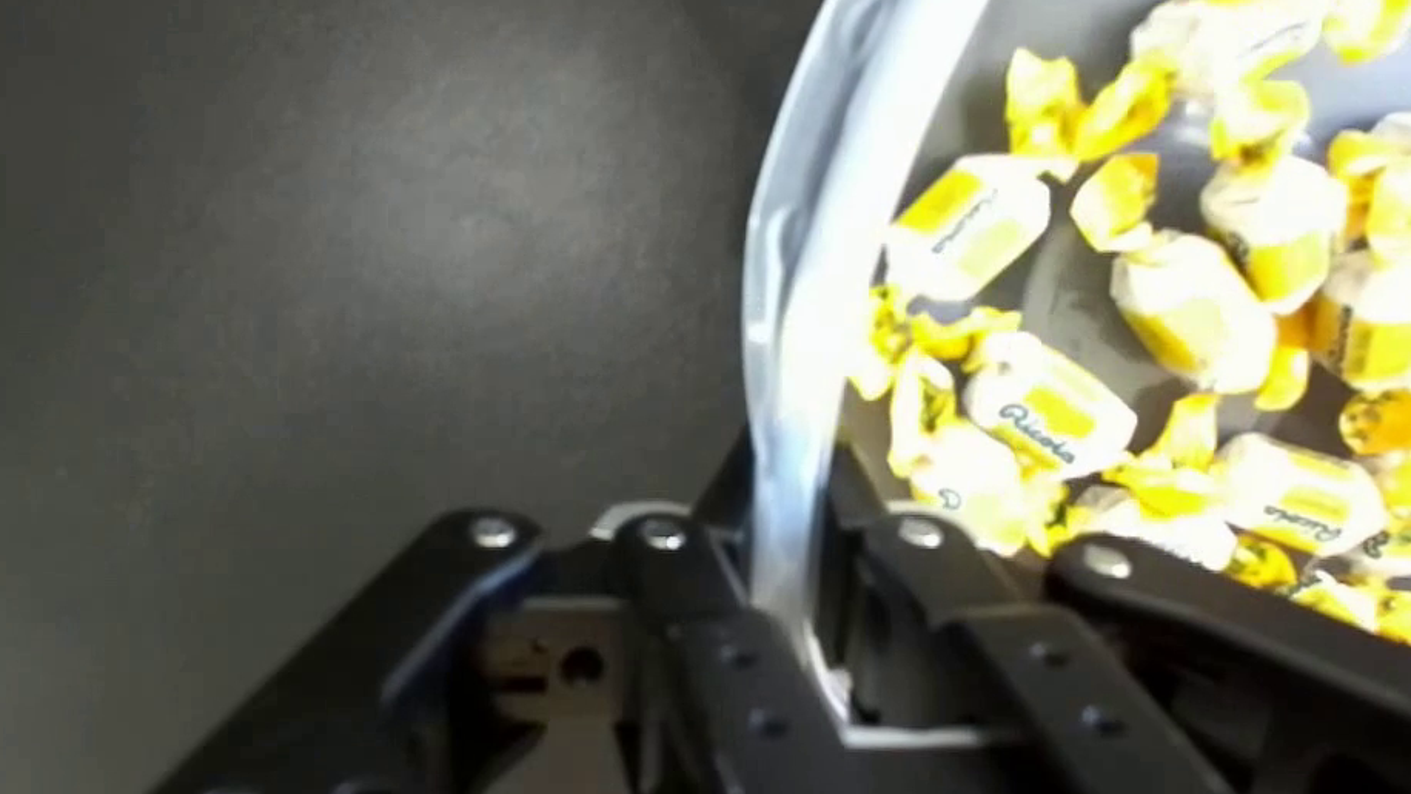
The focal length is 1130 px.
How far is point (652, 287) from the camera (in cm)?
23.7
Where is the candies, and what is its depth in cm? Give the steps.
Position in the image: (1273, 219)
Endpoints: (1249, 168), (1326, 277)
Size in the image = sqrt((1326 - 1249)^2 + (277 - 168)^2) = 133 px
Real size: about 2.2 cm
Depth = focal length * real size / size in the image = 1130 * 2.2 / 133 = 18.7 cm
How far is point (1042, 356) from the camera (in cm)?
19.1
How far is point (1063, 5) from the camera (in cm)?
18.6
